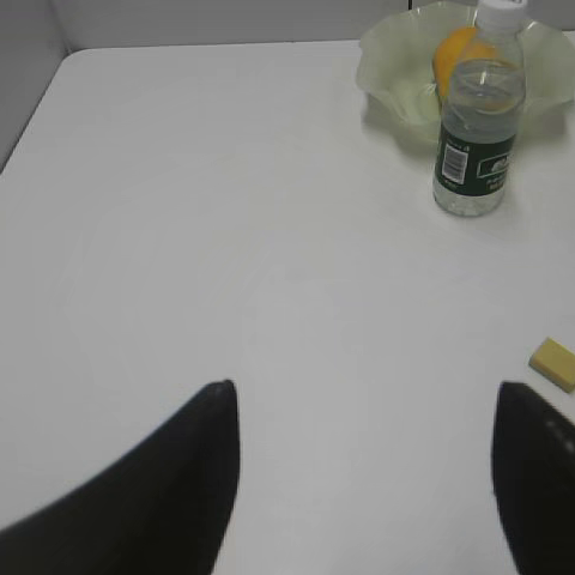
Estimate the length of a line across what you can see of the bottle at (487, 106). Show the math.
Physical span ≈ 5.3 cm
Endpoints: (447, 97), (520, 114)
Span in pixels = √((520 - 447)² + (114 - 97)²) = 75 px
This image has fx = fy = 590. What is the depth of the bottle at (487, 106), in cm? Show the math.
Distance = focal length · physical span / span in pixels = 590 · 5.3 / 75 = 41.7 cm
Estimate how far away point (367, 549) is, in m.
0.318
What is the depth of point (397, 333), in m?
0.411
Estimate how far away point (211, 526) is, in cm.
10.2
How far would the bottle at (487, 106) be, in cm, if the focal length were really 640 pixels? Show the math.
Distance = focal length · physical span / span in pixels = 640 · 5.3 / 75 = 45.2 cm
